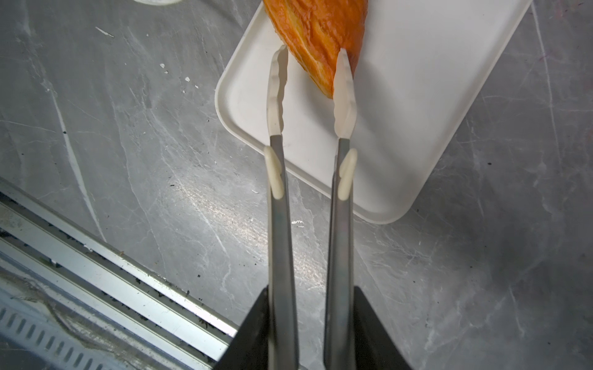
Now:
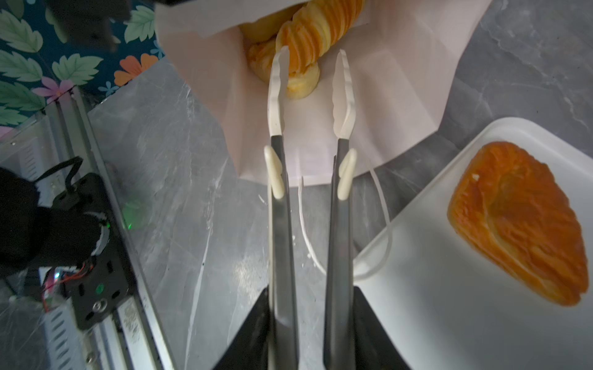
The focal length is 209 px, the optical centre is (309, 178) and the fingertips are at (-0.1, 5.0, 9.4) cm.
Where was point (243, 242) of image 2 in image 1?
[103, 91]
